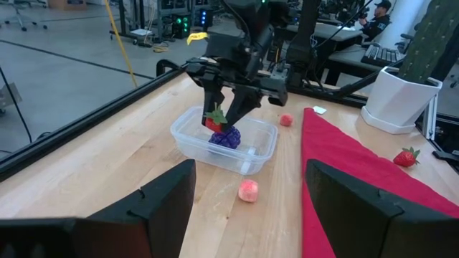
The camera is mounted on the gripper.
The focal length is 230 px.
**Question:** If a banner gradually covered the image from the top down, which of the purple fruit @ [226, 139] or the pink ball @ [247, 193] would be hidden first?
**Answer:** the purple fruit

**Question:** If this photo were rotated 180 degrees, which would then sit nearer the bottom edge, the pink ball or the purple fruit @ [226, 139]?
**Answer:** the purple fruit

